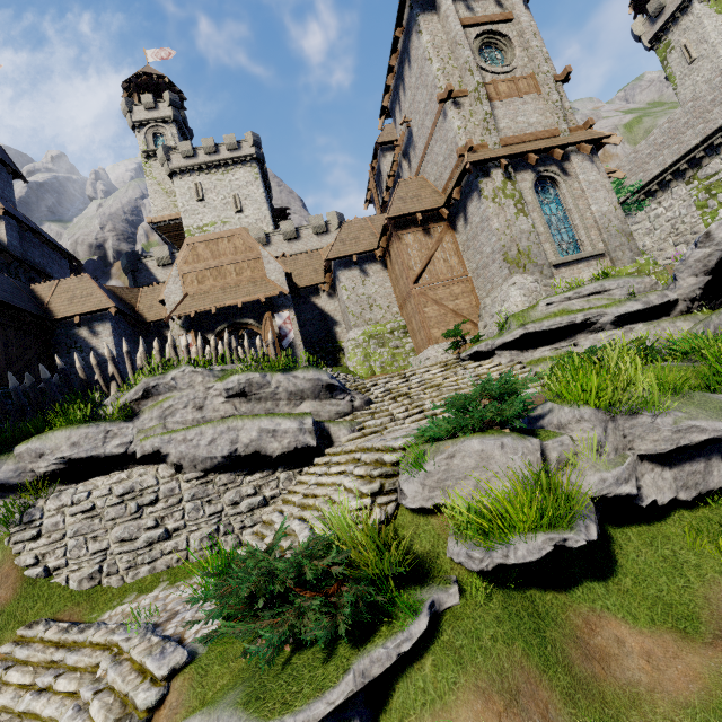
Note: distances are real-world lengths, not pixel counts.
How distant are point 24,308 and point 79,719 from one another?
1741cm

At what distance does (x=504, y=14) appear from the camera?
1686cm

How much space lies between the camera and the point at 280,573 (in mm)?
4477

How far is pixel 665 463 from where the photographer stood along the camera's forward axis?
570cm

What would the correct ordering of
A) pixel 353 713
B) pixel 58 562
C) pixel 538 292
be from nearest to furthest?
pixel 353 713
pixel 58 562
pixel 538 292

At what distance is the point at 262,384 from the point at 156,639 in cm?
650

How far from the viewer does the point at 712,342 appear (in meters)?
8.48

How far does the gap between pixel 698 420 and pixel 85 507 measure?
12848mm

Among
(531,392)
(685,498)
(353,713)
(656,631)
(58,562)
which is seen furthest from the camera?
(531,392)

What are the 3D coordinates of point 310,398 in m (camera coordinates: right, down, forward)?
(-1.61, 1.22, 11.61)

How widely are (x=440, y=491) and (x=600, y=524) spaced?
110 inches

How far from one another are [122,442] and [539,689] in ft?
34.2

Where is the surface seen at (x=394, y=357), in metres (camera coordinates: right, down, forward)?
(1.76, -0.21, 19.08)

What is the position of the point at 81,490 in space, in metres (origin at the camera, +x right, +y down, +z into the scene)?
(-7.29, 3.37, 9.43)

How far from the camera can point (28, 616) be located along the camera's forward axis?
8.05 meters

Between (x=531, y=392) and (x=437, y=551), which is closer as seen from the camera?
(x=437, y=551)

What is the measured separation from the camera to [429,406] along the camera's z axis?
12031 mm

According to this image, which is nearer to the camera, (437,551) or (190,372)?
(437,551)

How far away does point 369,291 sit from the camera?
20266 mm

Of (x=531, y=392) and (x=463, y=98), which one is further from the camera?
(x=463, y=98)

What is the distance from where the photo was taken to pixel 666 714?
12.6 feet

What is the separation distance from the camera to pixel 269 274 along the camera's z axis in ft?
65.1

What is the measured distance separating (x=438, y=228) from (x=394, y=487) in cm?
1502
